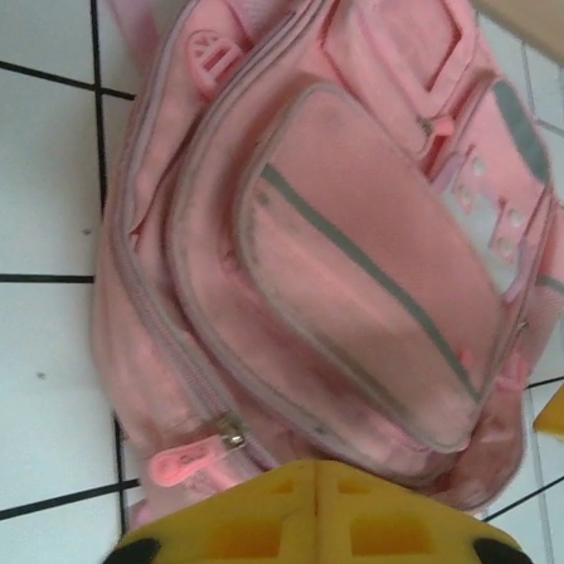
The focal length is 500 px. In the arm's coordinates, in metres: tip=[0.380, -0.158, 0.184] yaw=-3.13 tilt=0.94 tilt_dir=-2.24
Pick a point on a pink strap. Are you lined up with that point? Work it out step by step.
Pink strap: at (134, 30)
Where the gripper would land if it went straight down: (59, 443)
Offset right in the image ≈ 0.015 m
Offset up in the image ≈ 0.219 m
Image right, in the arm's axes = (cos(yaw), sin(yaw)) = (cos(-3.13), sin(-3.13)) = (-1.000, -0.012)
Image up, in the arm's axes = (-sin(yaw), cos(yaw)) = (0.012, -1.000)
Move = offset right × image right + offset up × image up = 0.015 × (-1.000, -0.012) + 0.219 × (0.012, -1.000) = (-0.012, -0.219) m
New position = tip + move = (0.380, -0.158) + (-0.012, -0.219) = (0.368, -0.377) m
Length of the move = √((-0.012)² + (-0.219)²) = 0.219 m
Lined up (within 0.02 m)? 0.219 ≥ 0.02, so no
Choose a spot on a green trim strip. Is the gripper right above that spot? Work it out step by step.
Green trim strip: at (271, 175)
Where the gripper would land if it went straight down: (59, 443)
Offset right in the image ≈ 0.072 m
Offset up in the image ≈ 0.130 m
Image right, in the arm's axes = (cos(yaw), sin(yaw)) = (cos(-3.13), sin(-3.13)) = (-1.000, -0.012)
Image up, in the arm's axes = (-sin(yaw), cos(yaw)) = (0.012, -1.000)
Move = offset right × image right + offset up × image up = 0.072 × (-1.000, -0.012) + 0.130 × (0.012, -1.000) = (-0.070, -0.131) m
New position = tip + move = (0.380, -0.158) + (-0.070, -0.131) = (0.310, -0.289) m
Length of the move = √((-0.070)² + (-0.131)²) = 0.149 m
Lined up (within 0.02 m)? 0.149 ≥ 0.02, so no
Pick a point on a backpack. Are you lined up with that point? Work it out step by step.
Backpack: at (338, 244)
Where the gripper would land if it went straight down: (59, 443)
Offset right in the image ≈ 0.113 m
Offset up in the image ≈ 0.102 m
Image right, in the arm's axes = (cos(yaw), sin(yaw)) = (cos(-3.13), sin(-3.13)) = (-1.000, -0.012)
Image up, in the arm's axes = (-sin(yaw), cos(yaw)) = (0.012, -1.000)
Move = offset right × image right + offset up × image up = 0.113 × (-1.000, -0.012) + 0.102 × (0.012, -1.000) = (-0.112, -0.103) m
New position = tip + move = (0.380, -0.158) + (-0.112, -0.103) = (0.268, -0.261) m
Length of the move = √((-0.112)² + (-0.103)²) = 0.152 m
Lined up (within 0.02 m)? 0.152 ≥ 0.02, so no
